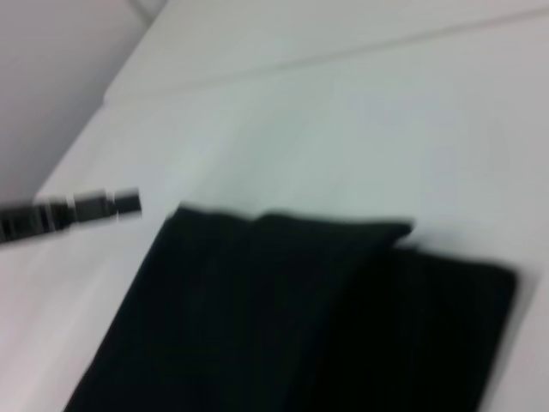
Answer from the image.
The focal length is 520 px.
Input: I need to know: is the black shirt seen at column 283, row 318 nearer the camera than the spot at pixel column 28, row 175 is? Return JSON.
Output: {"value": true}
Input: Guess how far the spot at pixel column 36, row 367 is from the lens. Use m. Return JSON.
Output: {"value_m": 0.481}
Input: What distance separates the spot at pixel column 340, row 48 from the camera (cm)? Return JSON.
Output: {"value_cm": 48.1}
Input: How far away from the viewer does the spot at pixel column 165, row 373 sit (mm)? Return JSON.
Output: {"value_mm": 357}
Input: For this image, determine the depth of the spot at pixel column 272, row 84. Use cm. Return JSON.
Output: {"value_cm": 51.9}
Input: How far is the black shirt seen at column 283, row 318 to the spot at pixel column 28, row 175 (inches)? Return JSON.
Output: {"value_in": 28.0}
